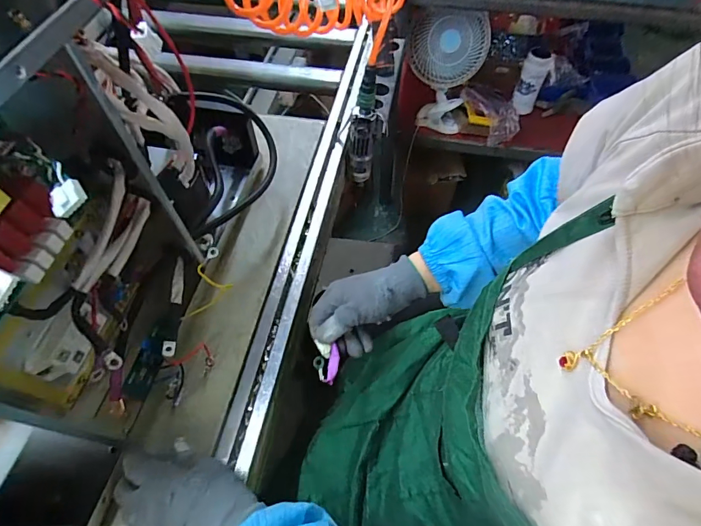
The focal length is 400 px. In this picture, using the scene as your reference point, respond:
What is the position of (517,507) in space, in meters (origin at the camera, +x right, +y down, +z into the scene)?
(0.096, 0.141, 0.230)

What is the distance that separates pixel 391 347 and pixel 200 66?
655mm

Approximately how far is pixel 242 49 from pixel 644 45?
4.267 feet

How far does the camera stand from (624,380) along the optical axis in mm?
194

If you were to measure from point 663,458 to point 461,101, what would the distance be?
115.5 cm

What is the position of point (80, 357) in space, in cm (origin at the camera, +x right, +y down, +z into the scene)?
(-26.3, 9.2, 39.0)

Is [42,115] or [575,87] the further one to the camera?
[575,87]

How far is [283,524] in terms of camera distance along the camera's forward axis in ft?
1.068

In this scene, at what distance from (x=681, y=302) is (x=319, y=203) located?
47.0 cm

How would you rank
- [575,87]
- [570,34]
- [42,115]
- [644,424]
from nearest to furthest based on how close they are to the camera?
[644,424]
[42,115]
[575,87]
[570,34]

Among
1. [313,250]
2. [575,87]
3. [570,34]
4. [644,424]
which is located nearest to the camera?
[644,424]

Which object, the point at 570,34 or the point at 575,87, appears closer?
the point at 575,87

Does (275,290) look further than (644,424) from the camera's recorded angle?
Yes

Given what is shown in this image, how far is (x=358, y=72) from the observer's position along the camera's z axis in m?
0.755

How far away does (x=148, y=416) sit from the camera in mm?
440

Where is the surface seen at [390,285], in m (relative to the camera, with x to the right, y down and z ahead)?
(0.044, 0.025, 0.438)

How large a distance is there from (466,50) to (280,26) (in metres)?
0.730

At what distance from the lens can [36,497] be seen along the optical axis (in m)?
0.388

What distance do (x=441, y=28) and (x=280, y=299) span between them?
84.8cm

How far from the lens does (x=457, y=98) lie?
3.806ft

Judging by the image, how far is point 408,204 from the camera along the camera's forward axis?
139.7cm

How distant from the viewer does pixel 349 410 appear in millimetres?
517

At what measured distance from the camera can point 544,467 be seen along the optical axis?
217 millimetres
